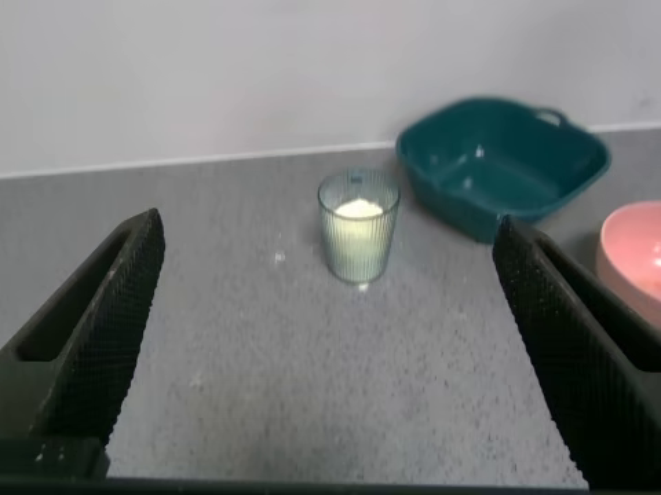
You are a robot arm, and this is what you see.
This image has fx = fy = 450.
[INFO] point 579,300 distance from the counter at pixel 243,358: 398 millimetres.
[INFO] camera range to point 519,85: 660 millimetres.
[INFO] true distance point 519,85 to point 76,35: 618 millimetres.
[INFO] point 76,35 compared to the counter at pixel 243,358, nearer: The counter at pixel 243,358.
